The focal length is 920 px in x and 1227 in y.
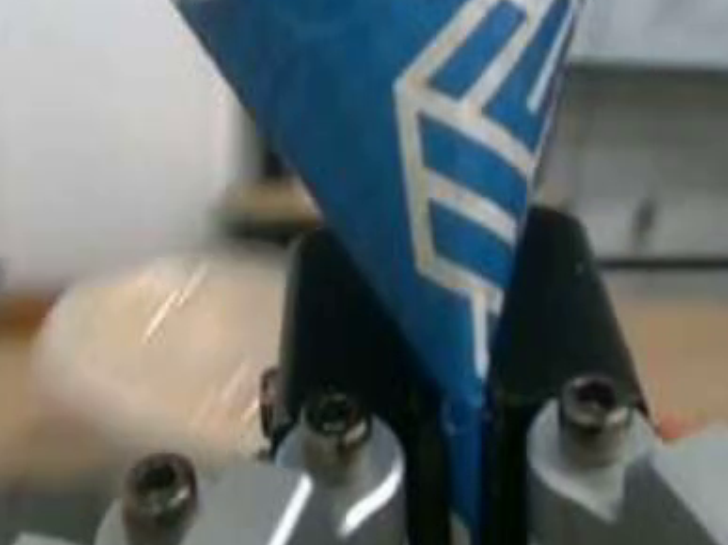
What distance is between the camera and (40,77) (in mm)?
599

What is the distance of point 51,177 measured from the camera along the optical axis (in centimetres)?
61.3

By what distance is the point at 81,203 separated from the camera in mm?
621

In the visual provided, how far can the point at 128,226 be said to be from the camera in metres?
0.633

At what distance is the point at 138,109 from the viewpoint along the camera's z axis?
0.620 metres
